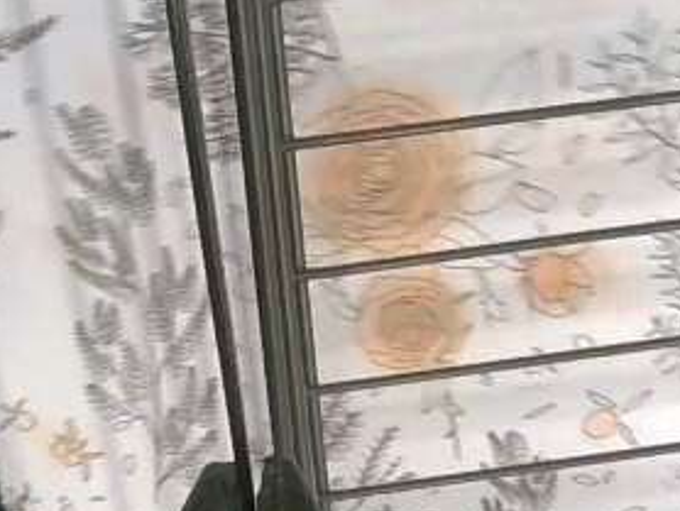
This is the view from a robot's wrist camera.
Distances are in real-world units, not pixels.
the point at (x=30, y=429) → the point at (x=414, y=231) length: 4.5 inches
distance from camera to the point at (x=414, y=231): 9.6 inches
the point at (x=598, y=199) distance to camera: 9.7 inches
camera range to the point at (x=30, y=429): 9.8 inches
